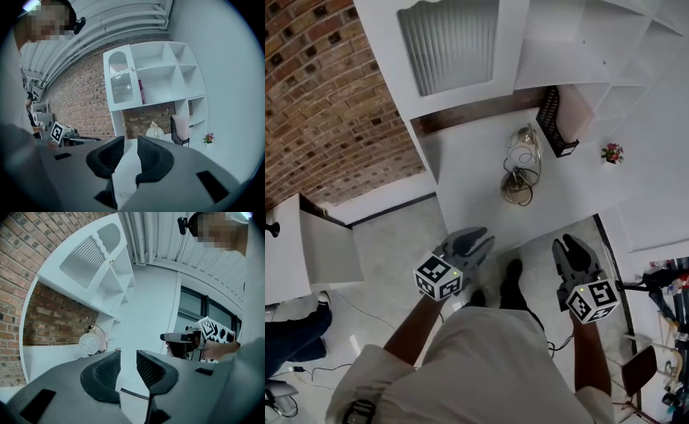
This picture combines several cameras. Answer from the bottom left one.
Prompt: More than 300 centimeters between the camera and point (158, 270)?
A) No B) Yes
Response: A

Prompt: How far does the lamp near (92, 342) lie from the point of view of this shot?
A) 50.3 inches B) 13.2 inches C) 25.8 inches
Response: B

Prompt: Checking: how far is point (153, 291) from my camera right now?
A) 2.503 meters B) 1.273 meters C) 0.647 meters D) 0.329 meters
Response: B

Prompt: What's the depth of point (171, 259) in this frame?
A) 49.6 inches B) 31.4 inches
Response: A

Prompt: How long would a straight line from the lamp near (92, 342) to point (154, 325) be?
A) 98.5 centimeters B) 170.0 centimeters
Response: A

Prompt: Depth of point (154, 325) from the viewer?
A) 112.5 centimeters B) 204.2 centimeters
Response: A

